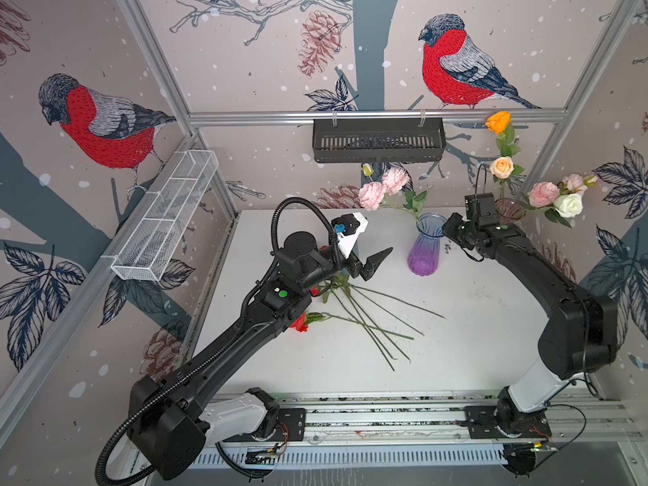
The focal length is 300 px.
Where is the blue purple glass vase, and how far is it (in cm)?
(423, 257), 109.5 cm
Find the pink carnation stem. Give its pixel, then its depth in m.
(544, 194), 0.829 m
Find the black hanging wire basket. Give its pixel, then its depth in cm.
(354, 142), 109.7 cm
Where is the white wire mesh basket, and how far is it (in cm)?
(186, 176), 91.9 cm
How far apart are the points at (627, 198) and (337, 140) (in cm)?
80.5
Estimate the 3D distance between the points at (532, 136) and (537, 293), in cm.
69.2
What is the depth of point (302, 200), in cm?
50.3
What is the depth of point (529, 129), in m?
1.011
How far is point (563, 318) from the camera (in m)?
0.453
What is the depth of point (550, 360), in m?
0.499
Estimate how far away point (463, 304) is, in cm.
96.6
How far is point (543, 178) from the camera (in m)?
1.127
